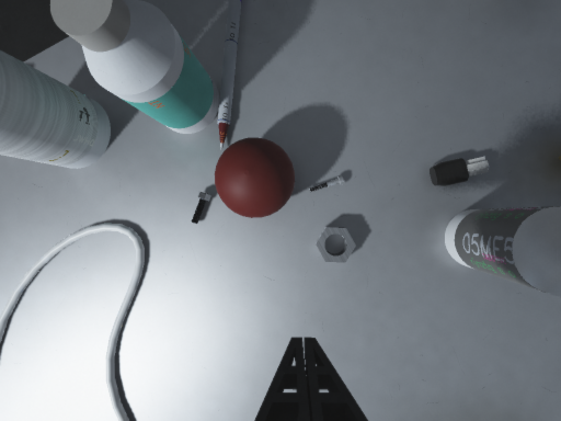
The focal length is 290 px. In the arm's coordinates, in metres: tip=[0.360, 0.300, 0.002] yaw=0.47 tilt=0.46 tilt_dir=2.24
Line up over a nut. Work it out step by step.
Nut: pixel (346, 250)
Where the gripper would land: (305, 285)
Error right in the image ≈ 0.030 m
Error up in the image ≈ 0.031 m
Image right, in the arm's axes = (cos(yaw), sin(yaw)) = (cos(0.47), sin(0.47)) = (0.892, 0.453)
Image up, in the arm's axes = (-sin(yaw), cos(yaw)) = (-0.453, 0.892)
Move = error right × image right + error up × image up = 0.030 × (0.892, 0.453) + 0.031 × (-0.453, 0.892) = (0.013, 0.041) m
New position = tip + move = (0.360, 0.300) + (0.013, 0.041) = (0.373, 0.341) m
Distance to move = √(0.013² + 0.041²) = 0.043 m
Lined up before moving (within 0.02 m)? 0.043 ≥ 0.02, so no
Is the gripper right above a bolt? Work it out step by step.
Bolt: pixel (329, 183)
Where the gripper would land: (305, 285)
Error right in the image ≈ 0.018 m
Error up in the image ≈ 0.081 m
Image right, in the arm's axes = (cos(yaw), sin(yaw)) = (cos(0.47), sin(0.47)) = (0.892, 0.453)
Image up, in the arm's axes = (-sin(yaw), cos(yaw)) = (-0.453, 0.892)
Move = error right × image right + error up × image up = 0.018 × (0.892, 0.453) + 0.081 × (-0.453, 0.892) = (-0.021, 0.080) m
New position = tip + move = (0.360, 0.300) + (-0.021, 0.080) = (0.339, 0.380) m
Distance to move = √((-0.021)² + 0.080²) = 0.083 m
Lined up (within 0.02 m)? 0.083 ≥ 0.02, so no
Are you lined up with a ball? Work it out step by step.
Ball: pixel (254, 178)
Where the gripper would land: (305, 285)
Error right in the image ≈ -0.032 m
Error up in the image ≈ 0.079 m
Image right, in the arm's axes = (cos(yaw), sin(yaw)) = (cos(0.47), sin(0.47)) = (0.892, 0.453)
Image up, in the arm's axes = (-sin(yaw), cos(yaw)) = (-0.453, 0.892)
Move = error right × image right + error up × image up = -0.032 × (0.892, 0.453) + 0.079 × (-0.453, 0.892) = (-0.064, 0.056) m
New position = tip + move = (0.360, 0.300) + (-0.064, 0.056) = (0.296, 0.356) m
Distance to move = √((-0.064)² + 0.056²) = 0.085 m
Lined up (within 0.02 m)? 0.085 ≥ 0.02, so no
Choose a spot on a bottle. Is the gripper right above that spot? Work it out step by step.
Bottle: pixel (511, 245)
Where the gripper would land: (305, 285)
Error right in the image ≈ 0.104 m
Error up in the image ≈ 0.042 m
Image right, in the arm's axes = (cos(yaw), sin(yaw)) = (cos(0.47), sin(0.47)) = (0.892, 0.453)
Image up, in the arm's axes = (-sin(yaw), cos(yaw)) = (-0.453, 0.892)
Move = error right × image right + error up × image up = 0.104 × (0.892, 0.453) + 0.042 × (-0.453, 0.892) = (0.074, 0.085) m
New position = tip + move = (0.360, 0.300) + (0.074, 0.085) = (0.434, 0.385) m
Distance to move = √(0.074² + 0.085²) = 0.113 m
Lined up (within 0.02 m)? 0.113 ≥ 0.02, so no
